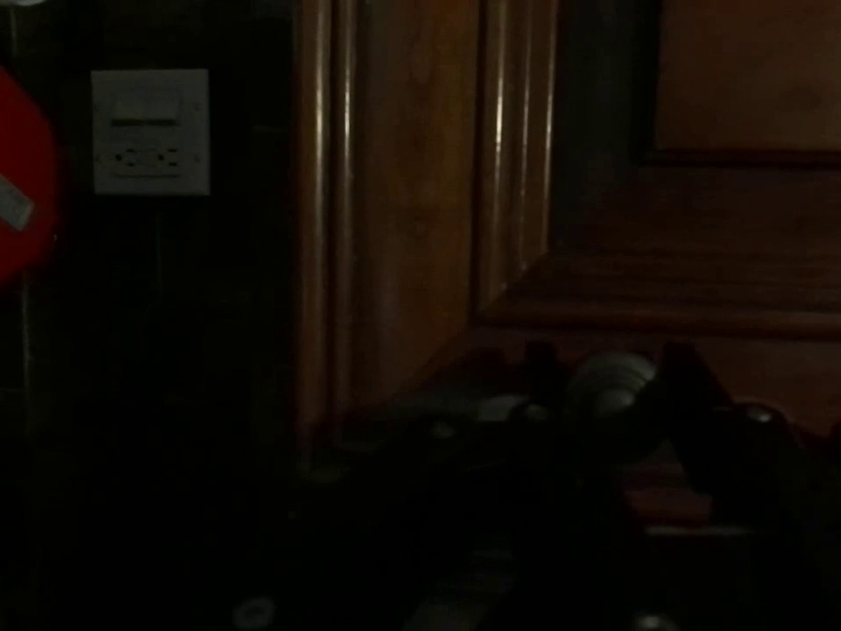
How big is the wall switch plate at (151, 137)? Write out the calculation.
Actual span ~ 11.2 cm
Opposite edges: (151, 70), (151, 194)
Apparent span = 194 - 70 = 124 px
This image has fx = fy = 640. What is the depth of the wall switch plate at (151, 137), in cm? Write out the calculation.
Depth = focal length * actual span / apparent span = 640 * 11.2 / 124 = 57.8 cm
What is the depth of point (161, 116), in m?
0.586
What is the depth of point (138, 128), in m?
0.589
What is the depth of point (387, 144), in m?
0.181
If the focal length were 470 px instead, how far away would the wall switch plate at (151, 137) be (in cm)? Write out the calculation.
Depth = focal length * actual span / apparent span = 470 * 11.2 / 124 = 42.5 cm
